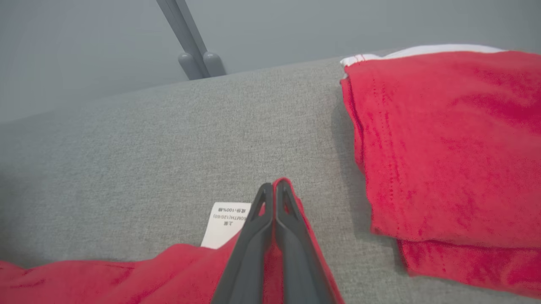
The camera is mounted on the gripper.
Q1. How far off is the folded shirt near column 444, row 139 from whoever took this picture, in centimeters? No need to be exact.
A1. about 10 cm

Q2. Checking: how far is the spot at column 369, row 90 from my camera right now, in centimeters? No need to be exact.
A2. about 12 cm

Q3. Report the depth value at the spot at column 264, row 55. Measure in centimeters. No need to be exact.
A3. about 47 cm

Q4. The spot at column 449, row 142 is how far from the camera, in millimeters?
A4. about 102 mm

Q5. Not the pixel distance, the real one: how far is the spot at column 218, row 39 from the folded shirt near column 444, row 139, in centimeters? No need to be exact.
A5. about 48 cm

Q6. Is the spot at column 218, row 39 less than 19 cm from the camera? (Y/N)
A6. N

